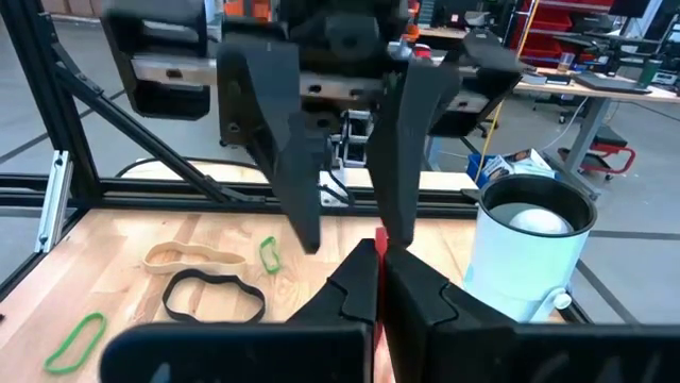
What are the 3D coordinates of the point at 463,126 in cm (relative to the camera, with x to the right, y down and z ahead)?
(7.4, -4.1, 20.6)

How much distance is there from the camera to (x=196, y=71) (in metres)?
0.144

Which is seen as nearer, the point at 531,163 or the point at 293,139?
the point at 293,139

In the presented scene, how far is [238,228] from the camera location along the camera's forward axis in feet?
1.860

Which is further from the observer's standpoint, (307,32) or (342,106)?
(342,106)

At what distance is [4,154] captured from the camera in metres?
2.267

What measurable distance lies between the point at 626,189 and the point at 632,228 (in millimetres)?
615

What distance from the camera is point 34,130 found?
2.563 meters

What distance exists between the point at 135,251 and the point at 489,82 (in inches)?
20.50

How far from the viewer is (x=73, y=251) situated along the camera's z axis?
1.612 ft

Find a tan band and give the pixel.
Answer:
(196,255)

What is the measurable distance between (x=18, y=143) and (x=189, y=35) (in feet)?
10.316

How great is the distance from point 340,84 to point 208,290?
385 mm

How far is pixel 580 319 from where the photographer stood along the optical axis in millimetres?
439

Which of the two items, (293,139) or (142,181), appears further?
(142,181)

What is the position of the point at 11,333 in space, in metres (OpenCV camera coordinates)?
(-0.366, 0.155, 0.378)

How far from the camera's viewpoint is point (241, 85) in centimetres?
13.6

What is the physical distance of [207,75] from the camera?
14.7cm
